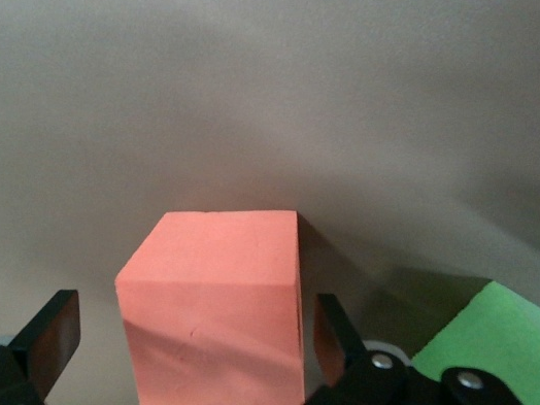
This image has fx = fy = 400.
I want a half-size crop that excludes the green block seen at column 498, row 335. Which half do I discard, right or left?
right
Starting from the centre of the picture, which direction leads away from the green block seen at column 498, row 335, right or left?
left
